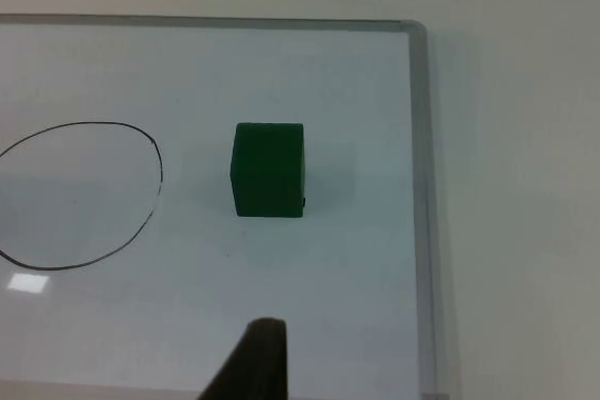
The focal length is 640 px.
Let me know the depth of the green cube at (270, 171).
about 42.8 cm

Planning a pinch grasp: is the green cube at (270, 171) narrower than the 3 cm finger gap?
no

